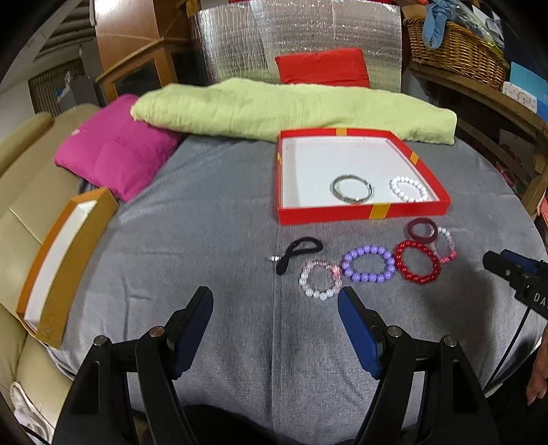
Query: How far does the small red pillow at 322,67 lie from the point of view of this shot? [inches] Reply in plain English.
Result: Along the camera's viewing axis, the small red pillow at 322,67 is 27.3 in out.
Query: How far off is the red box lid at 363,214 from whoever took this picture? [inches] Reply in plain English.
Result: The red box lid at 363,214 lies at roughly 10.1 in from the camera.
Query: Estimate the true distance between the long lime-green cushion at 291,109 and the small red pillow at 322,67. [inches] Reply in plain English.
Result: Straight-line distance, the long lime-green cushion at 291,109 to the small red pillow at 322,67: 21.8 in.
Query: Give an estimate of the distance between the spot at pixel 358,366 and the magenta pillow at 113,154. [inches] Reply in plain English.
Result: Straight-line distance, the spot at pixel 358,366 to the magenta pillow at 113,154: 24.1 in.
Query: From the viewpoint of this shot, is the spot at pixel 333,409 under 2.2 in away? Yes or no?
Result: no
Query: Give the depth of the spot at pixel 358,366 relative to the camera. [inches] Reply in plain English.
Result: The estimated depth of the spot at pixel 358,366 from the camera is 6.2 in.
